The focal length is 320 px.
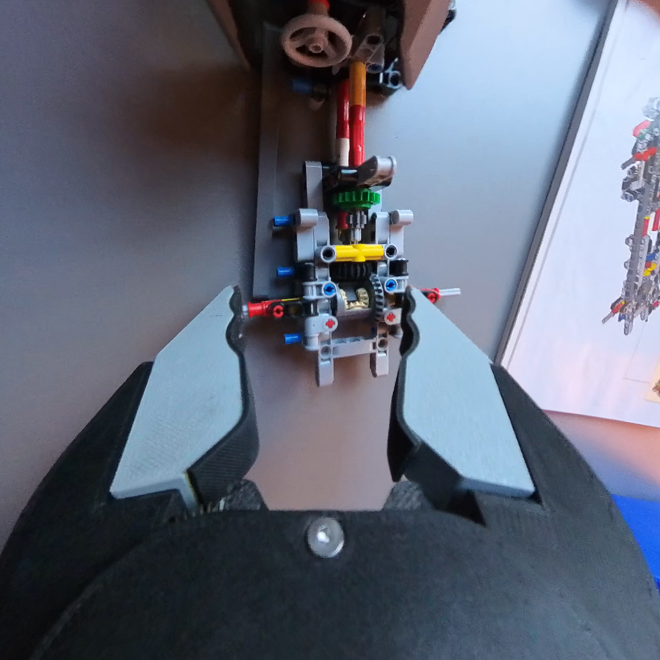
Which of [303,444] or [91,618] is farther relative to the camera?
[303,444]

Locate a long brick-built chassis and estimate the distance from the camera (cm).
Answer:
(354, 280), 15.6 cm

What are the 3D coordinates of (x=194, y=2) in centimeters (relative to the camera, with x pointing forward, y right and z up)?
(12.9, -5.8, 14.0)

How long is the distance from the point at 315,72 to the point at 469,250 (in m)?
0.125

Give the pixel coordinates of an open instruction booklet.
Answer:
(599, 267)

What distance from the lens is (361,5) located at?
0.356 feet

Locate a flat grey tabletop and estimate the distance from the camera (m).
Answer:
[68, 145], 0.129 m

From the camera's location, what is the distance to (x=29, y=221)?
132 mm

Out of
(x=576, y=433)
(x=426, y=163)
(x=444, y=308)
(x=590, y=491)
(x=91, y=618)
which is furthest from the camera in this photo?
(x=576, y=433)

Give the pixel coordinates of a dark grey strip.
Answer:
(272, 186)

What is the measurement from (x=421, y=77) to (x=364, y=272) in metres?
0.108

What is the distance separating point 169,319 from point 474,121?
19.6cm

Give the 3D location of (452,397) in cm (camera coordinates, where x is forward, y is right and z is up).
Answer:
(8.1, 3.1, -1.7)

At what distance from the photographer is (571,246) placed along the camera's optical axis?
0.675 feet

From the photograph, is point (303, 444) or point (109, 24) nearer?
point (109, 24)

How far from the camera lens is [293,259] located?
165 millimetres

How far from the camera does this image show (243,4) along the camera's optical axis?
109 millimetres

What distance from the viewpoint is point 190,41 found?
0.432 ft

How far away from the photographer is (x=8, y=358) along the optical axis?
0.141 meters

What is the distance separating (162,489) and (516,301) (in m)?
0.218

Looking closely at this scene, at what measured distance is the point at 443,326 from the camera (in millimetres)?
107
